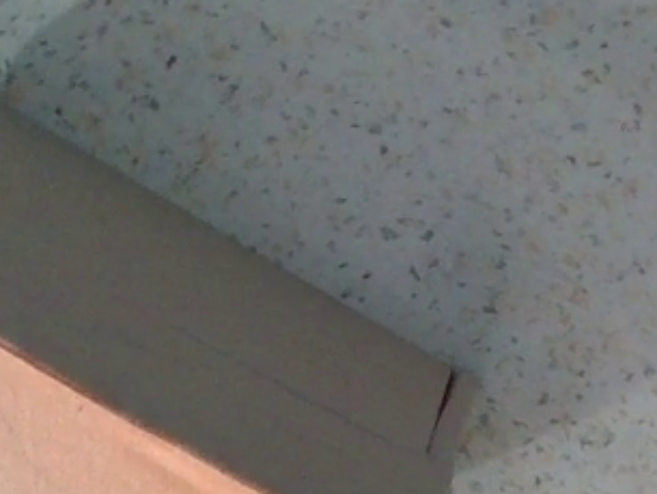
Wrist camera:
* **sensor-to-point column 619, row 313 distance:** 20.4 centimetres
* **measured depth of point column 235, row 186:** 22.3 centimetres
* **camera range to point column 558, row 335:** 20.7 centimetres
